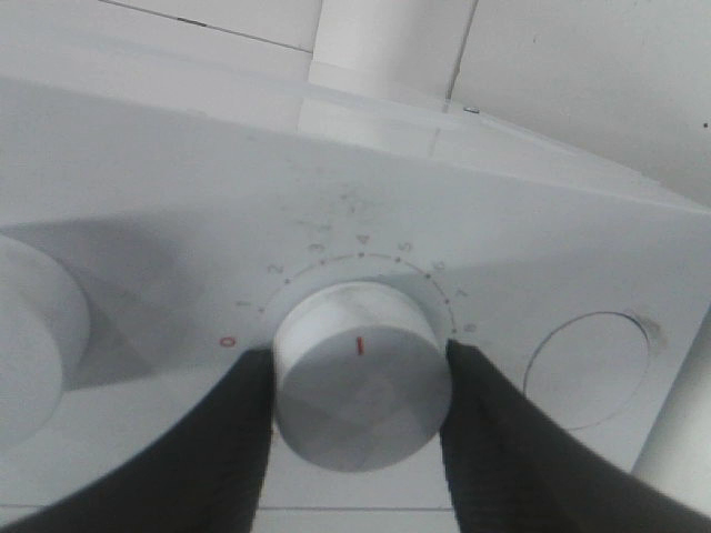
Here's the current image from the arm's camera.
Distance and direction, both horizontal and vertical, from the gripper's aim to the round button at <363, 383>? 0.001 m to the right / 0.008 m up
Estimate the distance between the camera and the round button at <363, 383>. ~0.108 m
